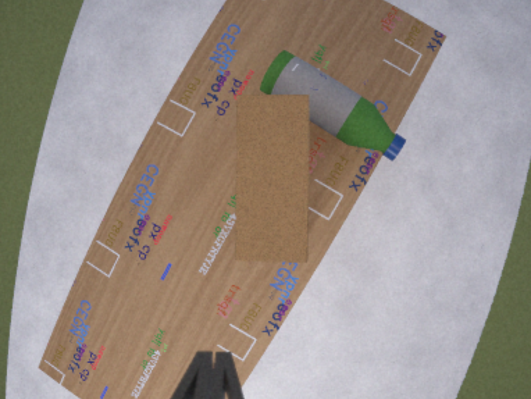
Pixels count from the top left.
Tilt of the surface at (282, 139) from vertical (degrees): 90°
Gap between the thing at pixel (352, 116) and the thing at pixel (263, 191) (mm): 8 mm
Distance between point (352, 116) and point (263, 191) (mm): 174 mm
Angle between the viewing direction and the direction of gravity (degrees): 5°
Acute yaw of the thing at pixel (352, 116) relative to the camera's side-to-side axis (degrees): 33°
